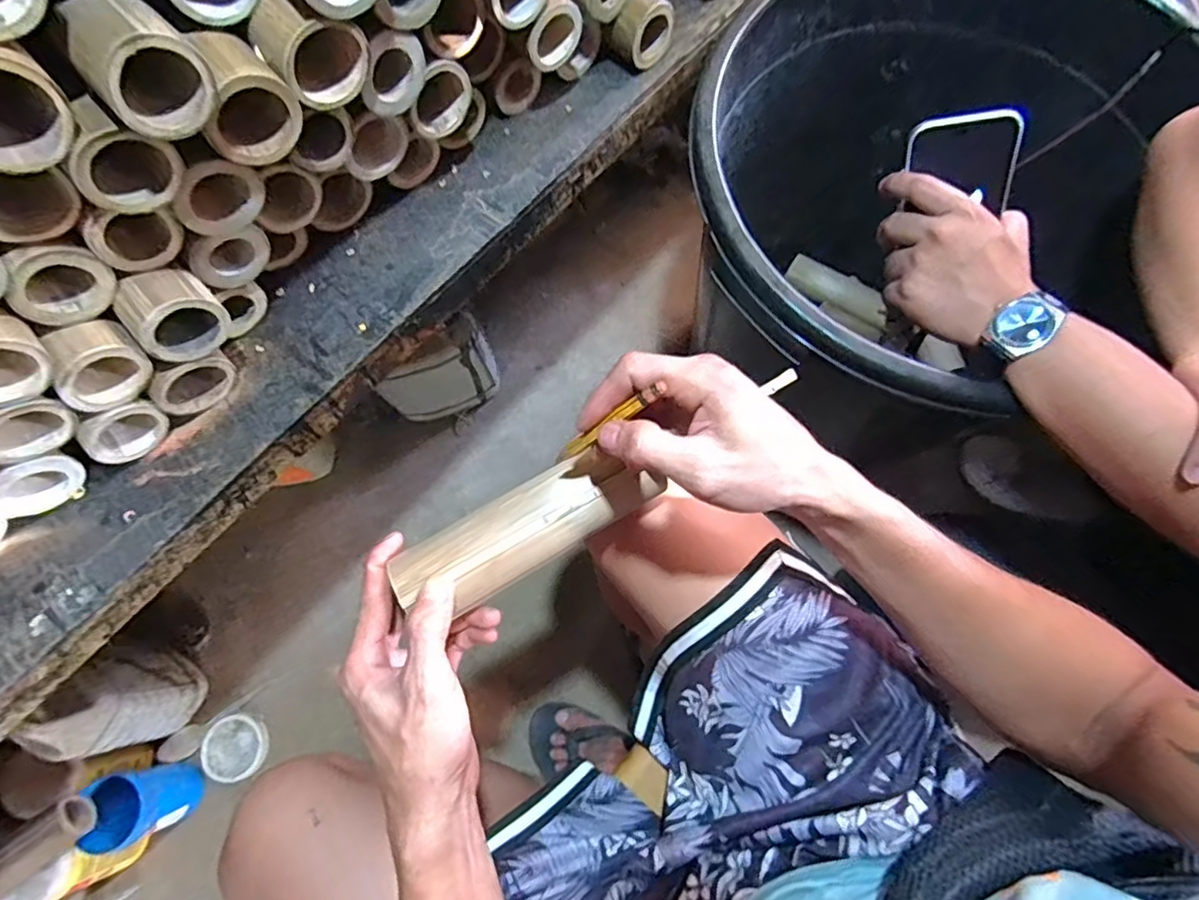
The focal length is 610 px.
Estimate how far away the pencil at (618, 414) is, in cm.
33.5
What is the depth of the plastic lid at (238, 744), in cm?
89.0
